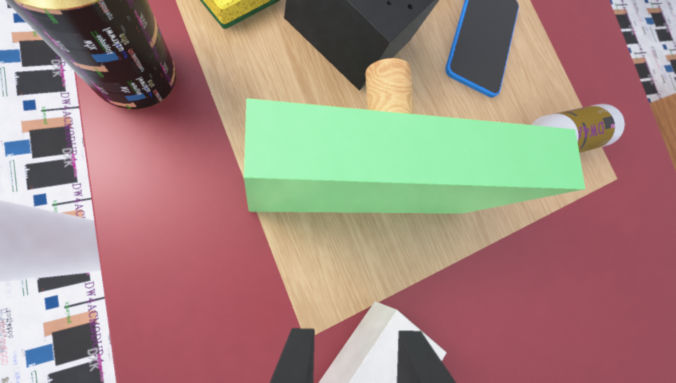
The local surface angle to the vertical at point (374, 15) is 90 deg.
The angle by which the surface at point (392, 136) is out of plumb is 90 deg.
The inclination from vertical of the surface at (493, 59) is 90 deg.
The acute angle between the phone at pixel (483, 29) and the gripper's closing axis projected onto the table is 72 deg.
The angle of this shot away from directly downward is 18 deg.
